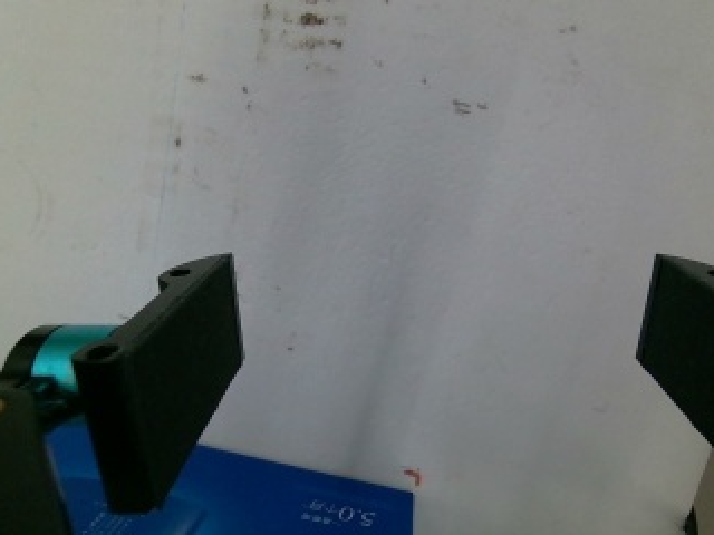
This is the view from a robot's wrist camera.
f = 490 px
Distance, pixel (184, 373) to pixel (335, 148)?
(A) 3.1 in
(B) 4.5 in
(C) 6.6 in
C

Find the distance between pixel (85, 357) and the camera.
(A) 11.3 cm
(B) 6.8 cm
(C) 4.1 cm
B

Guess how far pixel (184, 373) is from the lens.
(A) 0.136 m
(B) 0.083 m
B

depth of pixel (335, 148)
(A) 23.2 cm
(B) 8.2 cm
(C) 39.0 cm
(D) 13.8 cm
A

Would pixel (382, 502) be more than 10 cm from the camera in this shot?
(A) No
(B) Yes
B

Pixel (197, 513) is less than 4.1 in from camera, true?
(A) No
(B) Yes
A

